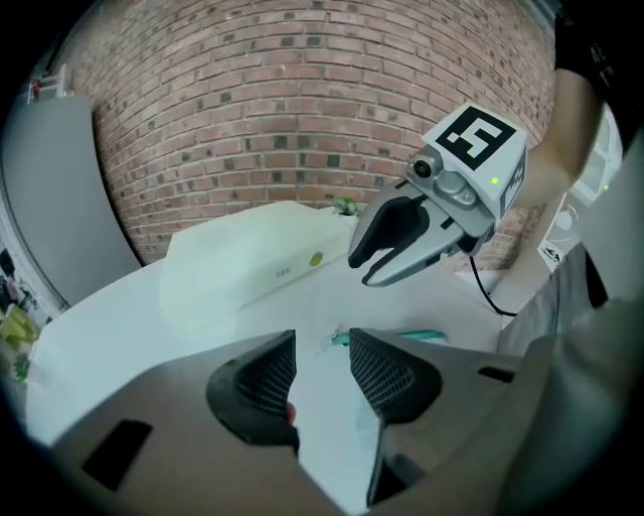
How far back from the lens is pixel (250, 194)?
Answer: roughly 52.8 centimetres
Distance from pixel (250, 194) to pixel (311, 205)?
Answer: roughly 24.3 centimetres
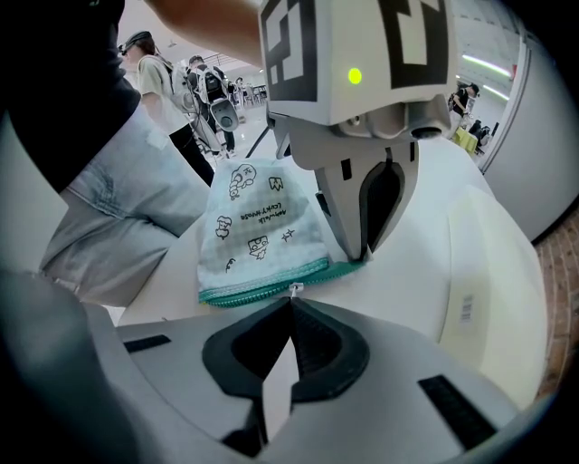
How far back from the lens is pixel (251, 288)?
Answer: roughly 11.6 centimetres
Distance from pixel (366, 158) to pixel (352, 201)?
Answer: roughly 3.5 centimetres
